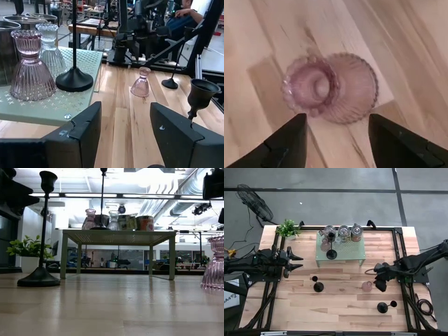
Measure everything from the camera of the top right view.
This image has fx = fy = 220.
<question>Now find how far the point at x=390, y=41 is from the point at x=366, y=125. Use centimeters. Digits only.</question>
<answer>8.3</answer>
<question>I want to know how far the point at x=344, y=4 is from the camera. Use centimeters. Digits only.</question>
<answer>22.4</answer>
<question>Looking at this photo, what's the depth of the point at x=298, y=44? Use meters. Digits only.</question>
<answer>0.235</answer>
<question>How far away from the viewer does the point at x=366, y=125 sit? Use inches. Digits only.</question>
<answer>8.4</answer>
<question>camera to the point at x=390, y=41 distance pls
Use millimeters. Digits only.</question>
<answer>211</answer>
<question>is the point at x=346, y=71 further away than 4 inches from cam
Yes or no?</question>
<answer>Yes</answer>
